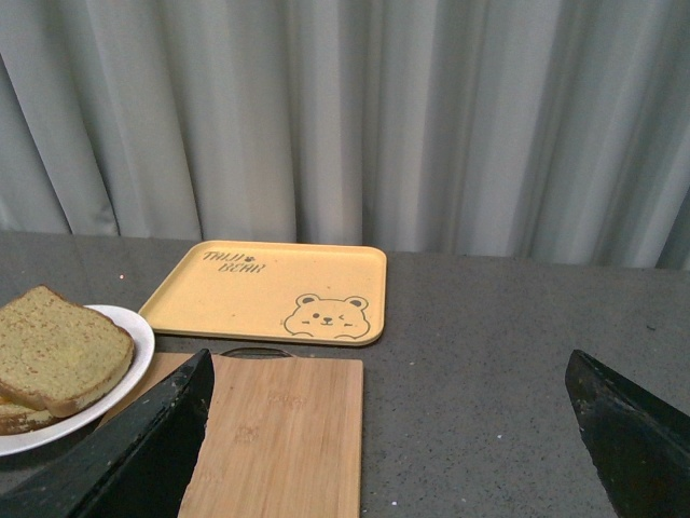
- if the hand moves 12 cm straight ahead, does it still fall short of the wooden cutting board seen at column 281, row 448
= yes
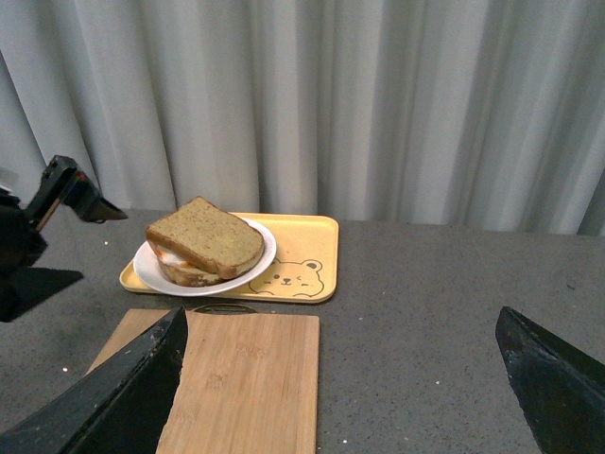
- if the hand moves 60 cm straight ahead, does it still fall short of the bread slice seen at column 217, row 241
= no
